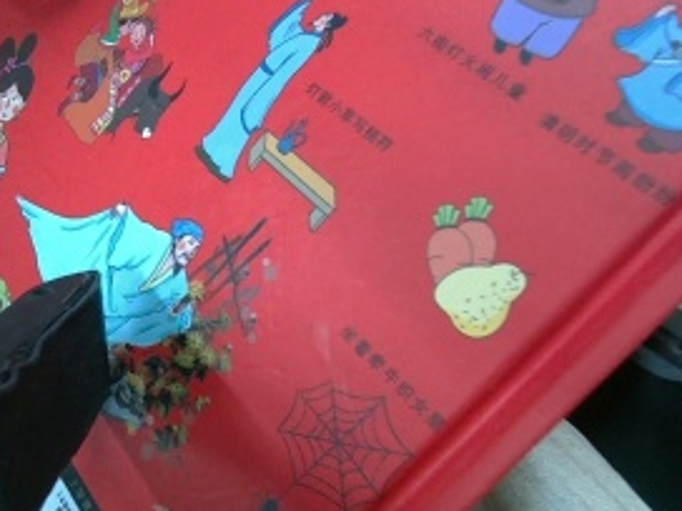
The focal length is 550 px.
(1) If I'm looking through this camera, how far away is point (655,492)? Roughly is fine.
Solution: The distance from the camera to point (655,492) is 0.08 meters.
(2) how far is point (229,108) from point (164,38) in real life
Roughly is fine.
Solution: From point (164,38) to point (229,108) it is 0.02 meters.
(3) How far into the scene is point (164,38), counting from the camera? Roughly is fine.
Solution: Looking through the camera, point (164,38) is about 0.10 meters away.
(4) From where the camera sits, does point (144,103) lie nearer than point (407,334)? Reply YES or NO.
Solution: NO
